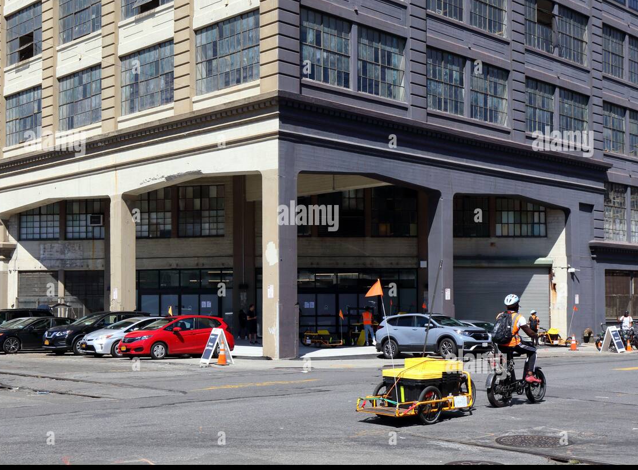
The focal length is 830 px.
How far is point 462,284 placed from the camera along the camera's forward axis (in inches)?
1638

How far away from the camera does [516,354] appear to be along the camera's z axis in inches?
579

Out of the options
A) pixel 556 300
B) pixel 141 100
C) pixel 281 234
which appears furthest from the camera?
pixel 556 300

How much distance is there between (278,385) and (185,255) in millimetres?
22683

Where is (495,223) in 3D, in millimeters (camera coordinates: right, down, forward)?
(9000, -579, 42288)

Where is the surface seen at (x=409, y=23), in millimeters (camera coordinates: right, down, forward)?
(3746, -8776, 34574)

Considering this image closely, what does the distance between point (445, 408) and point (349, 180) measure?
76.4 feet

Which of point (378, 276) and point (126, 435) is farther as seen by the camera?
point (378, 276)

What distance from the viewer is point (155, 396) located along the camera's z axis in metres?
17.2

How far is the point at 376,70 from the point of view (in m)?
33.3

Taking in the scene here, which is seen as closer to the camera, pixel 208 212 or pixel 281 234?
pixel 281 234

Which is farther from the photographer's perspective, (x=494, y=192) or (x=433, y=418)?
(x=494, y=192)

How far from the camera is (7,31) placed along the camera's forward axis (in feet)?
149

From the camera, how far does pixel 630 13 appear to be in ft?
159

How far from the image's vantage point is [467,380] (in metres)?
13.8

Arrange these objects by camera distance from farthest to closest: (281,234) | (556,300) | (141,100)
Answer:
(556,300) > (141,100) > (281,234)

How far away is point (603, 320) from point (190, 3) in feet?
88.1

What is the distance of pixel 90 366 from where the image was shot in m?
25.2

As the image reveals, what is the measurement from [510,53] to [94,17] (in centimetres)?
1983

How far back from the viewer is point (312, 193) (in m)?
37.9

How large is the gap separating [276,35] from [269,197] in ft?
18.8

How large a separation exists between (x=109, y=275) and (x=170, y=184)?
10041 mm

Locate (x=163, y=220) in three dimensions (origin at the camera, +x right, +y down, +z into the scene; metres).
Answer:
(-7.90, -0.75, 41.94)
